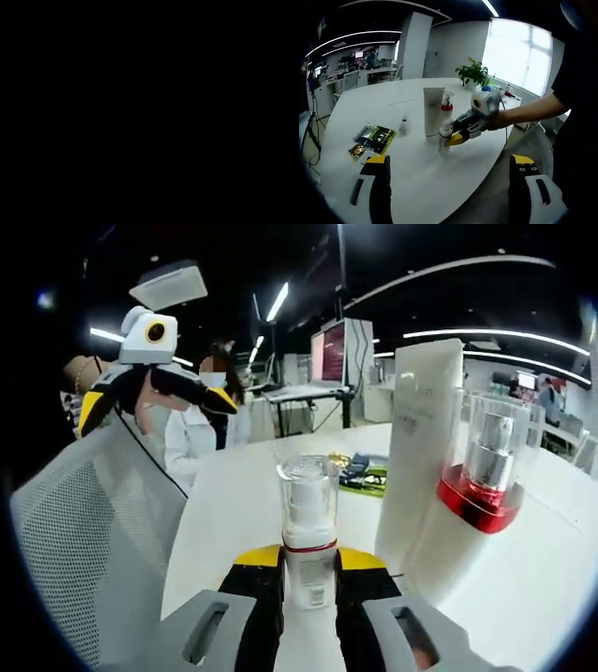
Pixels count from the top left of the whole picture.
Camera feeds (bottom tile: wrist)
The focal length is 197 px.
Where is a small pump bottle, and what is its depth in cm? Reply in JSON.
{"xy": [309, 533], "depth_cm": 8.6}
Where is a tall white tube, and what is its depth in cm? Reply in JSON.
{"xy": [423, 458], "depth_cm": 8.8}
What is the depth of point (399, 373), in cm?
10.5
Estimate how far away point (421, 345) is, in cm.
8.0
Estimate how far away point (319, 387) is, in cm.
68.5
